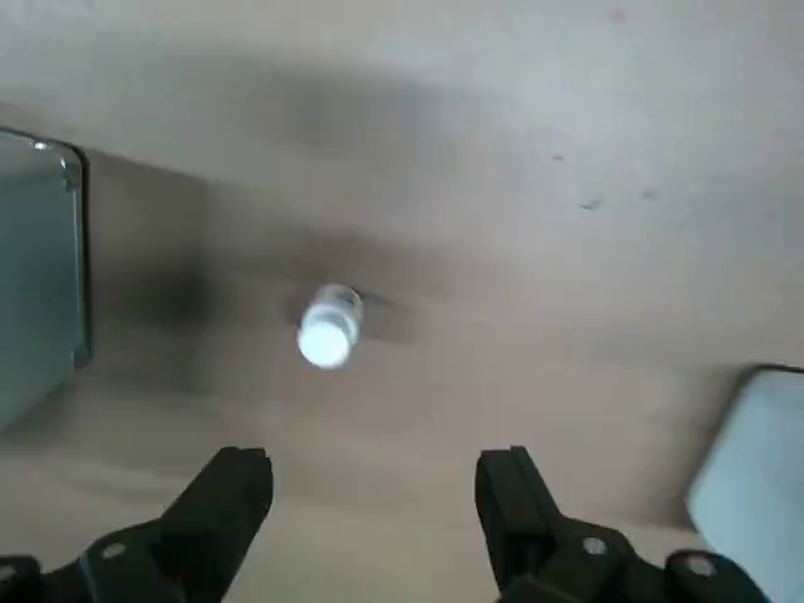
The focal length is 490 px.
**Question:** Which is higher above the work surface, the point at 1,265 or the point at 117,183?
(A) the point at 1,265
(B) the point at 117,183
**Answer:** A

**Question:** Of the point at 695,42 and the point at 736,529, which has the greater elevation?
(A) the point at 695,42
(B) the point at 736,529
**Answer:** B

